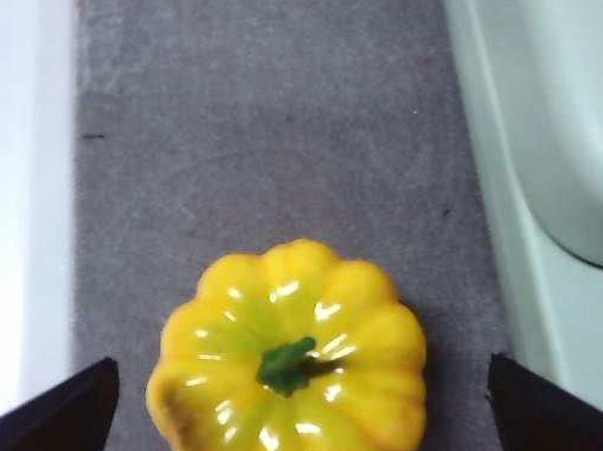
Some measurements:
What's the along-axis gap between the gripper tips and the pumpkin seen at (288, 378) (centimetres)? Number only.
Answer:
0.8
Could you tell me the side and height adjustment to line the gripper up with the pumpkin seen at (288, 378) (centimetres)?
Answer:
left: 0.5 / down: 0.7
